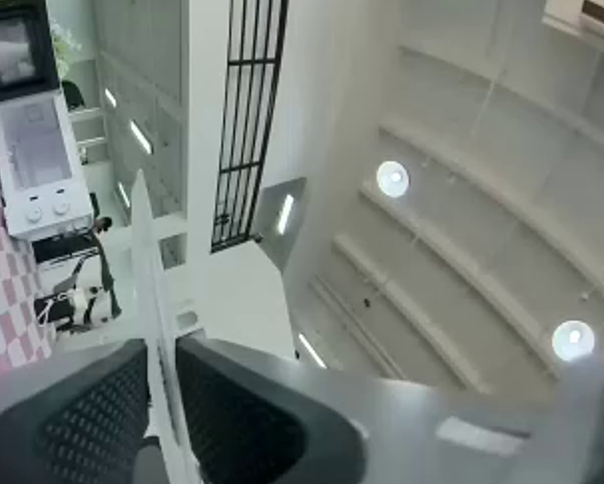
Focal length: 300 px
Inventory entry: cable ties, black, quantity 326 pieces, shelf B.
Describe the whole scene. The view is tilted and shows an indoor space with pale walls and a ceiling crossed by long beams. Dark gripper fingers with a textured surface fill the bottom edge, and a white appliance with two knobs sits on the left near a pink and white checked surface. A black metal grille is near the top.
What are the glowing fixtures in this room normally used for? They are normally used to light up the room.
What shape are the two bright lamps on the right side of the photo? They are round.
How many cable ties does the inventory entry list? The entry lists 326 pieces.
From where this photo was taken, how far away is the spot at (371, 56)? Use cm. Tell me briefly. Estimated at 399 cm.
